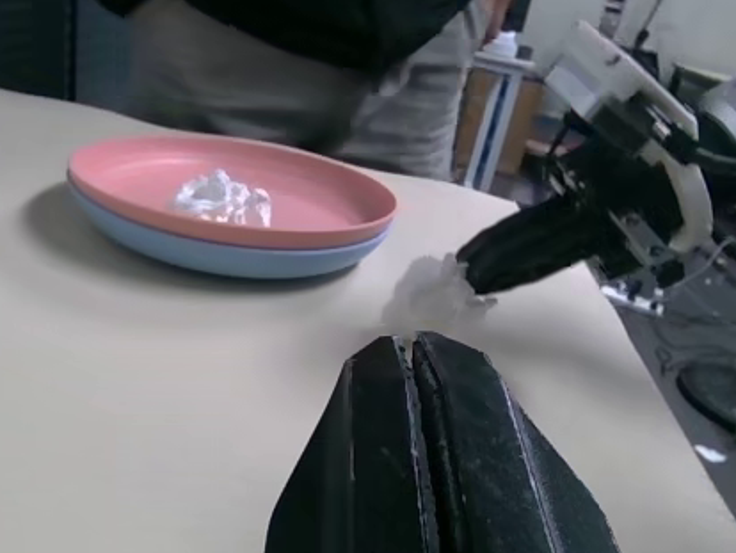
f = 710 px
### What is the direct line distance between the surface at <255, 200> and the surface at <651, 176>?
237mm.

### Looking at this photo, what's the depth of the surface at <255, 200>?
439mm.

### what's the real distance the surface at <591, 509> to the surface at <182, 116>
811mm.

